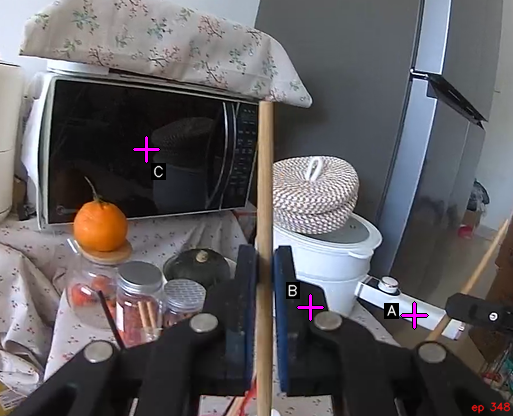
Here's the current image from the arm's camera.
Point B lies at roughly 9.0 cm from the camera.
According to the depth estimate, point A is 51.7 cm from the camera.
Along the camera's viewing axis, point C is 57.1 cm out.
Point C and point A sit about 54.9 cm from each other.
